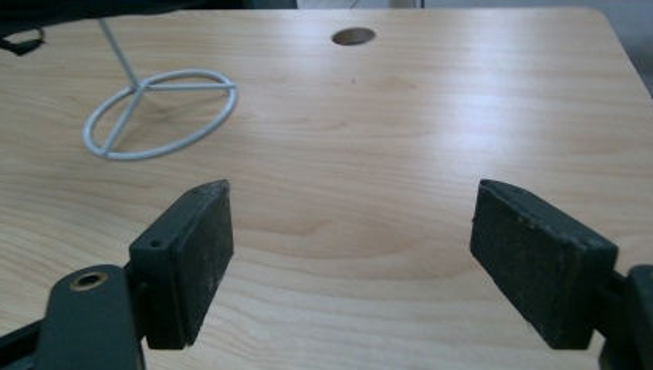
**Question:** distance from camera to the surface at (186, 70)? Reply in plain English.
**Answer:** It's 0.35 m away.

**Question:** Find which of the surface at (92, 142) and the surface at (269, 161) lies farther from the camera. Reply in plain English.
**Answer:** The surface at (92, 142), I'd say.

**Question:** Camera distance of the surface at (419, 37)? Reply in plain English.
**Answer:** It's roughly 0.36 m from the lens.

